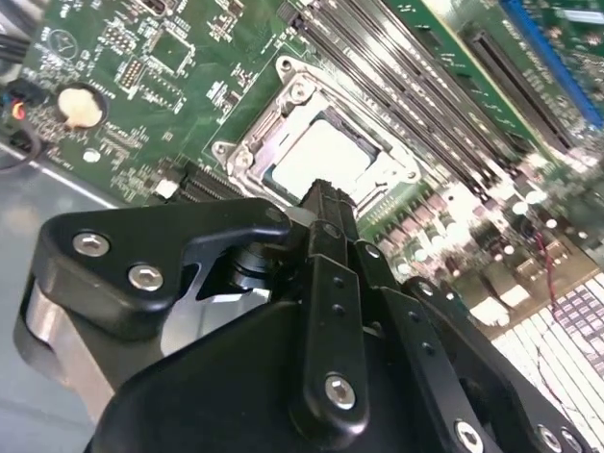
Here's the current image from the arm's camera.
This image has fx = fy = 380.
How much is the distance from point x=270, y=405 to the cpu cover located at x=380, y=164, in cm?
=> 16.8 centimeters
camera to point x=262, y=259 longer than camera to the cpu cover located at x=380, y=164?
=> no
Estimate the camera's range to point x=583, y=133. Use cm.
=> 21.2 centimeters
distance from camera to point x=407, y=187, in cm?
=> 22.6 centimeters
